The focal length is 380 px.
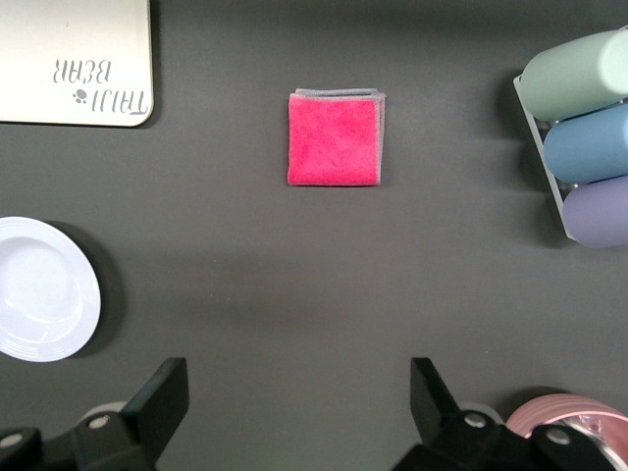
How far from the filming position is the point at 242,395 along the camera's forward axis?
0.58m

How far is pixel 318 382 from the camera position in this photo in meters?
0.57

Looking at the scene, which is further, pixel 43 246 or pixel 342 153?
pixel 43 246

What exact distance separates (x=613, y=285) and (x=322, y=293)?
39.3 cm

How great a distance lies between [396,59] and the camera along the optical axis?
1.557 feet

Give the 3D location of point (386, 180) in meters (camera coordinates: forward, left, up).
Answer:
(0.504, -0.091, 0.075)

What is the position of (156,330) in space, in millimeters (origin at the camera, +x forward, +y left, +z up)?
(573, 244, -142)

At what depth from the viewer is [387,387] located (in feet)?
1.84

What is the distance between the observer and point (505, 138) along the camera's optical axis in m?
0.48

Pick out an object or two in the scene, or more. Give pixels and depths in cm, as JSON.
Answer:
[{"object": "plate", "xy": [41, 290], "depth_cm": 56.3}]

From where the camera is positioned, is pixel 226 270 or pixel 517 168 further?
pixel 226 270

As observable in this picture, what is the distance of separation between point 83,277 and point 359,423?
45.6 cm

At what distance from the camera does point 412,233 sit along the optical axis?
1.687ft

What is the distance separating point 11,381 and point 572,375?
0.86 meters

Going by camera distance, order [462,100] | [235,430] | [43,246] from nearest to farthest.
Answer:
1. [462,100]
2. [43,246]
3. [235,430]

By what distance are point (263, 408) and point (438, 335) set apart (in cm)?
28.8

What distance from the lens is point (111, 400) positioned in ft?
1.98

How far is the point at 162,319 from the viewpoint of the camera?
569 mm
